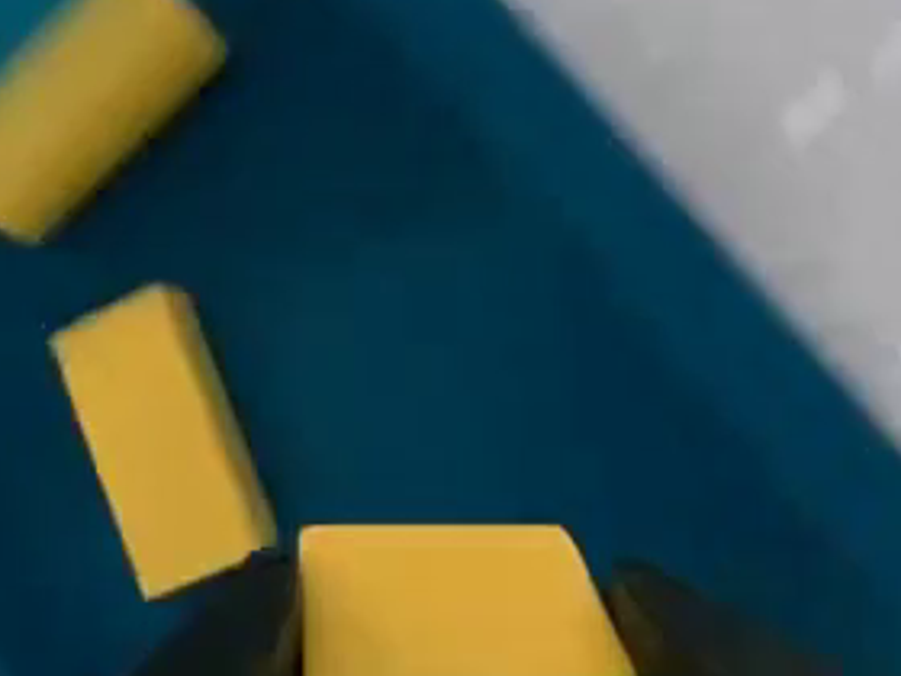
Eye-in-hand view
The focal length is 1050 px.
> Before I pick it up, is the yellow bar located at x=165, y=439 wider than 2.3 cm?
yes
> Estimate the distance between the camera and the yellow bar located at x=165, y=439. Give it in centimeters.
23.8 cm
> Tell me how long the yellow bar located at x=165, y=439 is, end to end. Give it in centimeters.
6.6 cm
